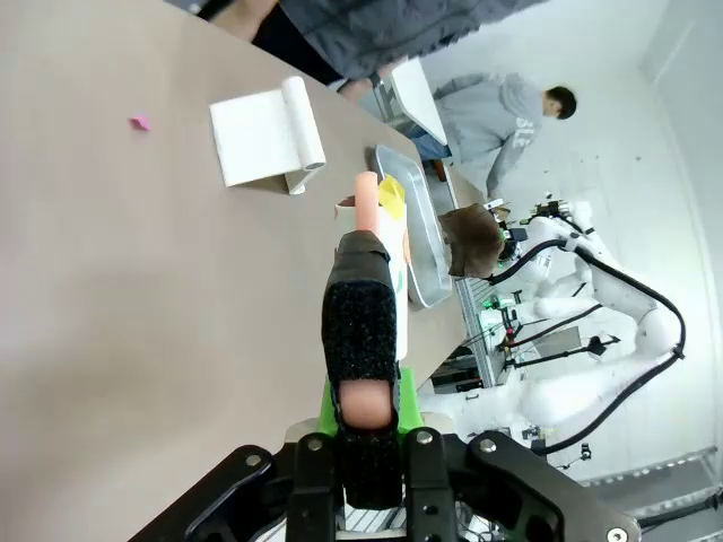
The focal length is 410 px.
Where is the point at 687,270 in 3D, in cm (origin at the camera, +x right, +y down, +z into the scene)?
(290.5, -19.7, 294.0)

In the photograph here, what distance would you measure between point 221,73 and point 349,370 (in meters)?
0.474

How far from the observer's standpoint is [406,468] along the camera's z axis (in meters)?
0.098

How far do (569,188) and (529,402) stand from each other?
320.1 centimetres

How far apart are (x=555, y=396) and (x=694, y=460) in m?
3.788

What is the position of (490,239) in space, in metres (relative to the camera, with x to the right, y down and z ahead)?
(0.249, -0.107, 0.811)

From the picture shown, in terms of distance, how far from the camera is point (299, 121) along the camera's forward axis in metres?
0.418

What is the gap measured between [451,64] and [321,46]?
2.974 metres

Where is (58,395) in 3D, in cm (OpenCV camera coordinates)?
(-20.7, 6.9, 21.0)

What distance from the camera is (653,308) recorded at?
2.704 ft

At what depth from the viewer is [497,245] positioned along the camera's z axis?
2.676 ft

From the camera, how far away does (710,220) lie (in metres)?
2.663

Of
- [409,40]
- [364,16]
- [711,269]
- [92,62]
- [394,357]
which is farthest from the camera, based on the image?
[711,269]

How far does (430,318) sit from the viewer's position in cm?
90.1

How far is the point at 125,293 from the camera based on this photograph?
0.280m

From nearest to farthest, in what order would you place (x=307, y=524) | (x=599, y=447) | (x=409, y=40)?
(x=307, y=524), (x=409, y=40), (x=599, y=447)

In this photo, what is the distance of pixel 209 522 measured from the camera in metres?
0.076

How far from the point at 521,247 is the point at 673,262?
314.3 centimetres

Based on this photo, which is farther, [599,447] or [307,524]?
[599,447]

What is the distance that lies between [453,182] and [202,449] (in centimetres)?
229.4

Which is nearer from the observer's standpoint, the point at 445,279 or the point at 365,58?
the point at 365,58

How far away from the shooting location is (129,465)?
0.243 metres

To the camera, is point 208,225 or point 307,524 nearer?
point 307,524
